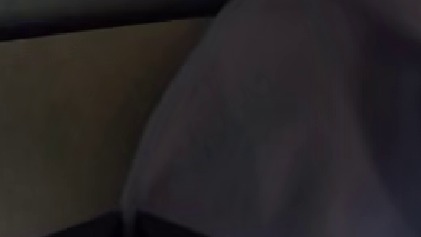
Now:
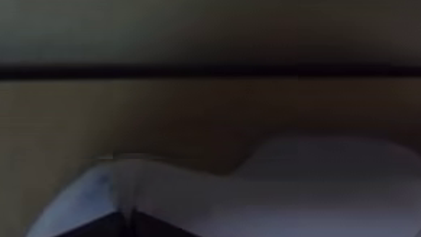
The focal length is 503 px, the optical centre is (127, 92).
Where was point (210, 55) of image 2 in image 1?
out of view
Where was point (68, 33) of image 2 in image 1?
out of view
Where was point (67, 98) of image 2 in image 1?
out of view
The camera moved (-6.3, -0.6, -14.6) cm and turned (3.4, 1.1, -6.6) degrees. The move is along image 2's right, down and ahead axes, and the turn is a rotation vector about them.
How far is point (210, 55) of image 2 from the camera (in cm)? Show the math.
Same point in image 1: out of view, so can't triangulate
Depth by eye ~ 29.5 cm
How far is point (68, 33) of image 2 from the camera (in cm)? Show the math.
Same point in image 1: out of view, so can't triangulate
Depth by eye ~ 26.4 cm
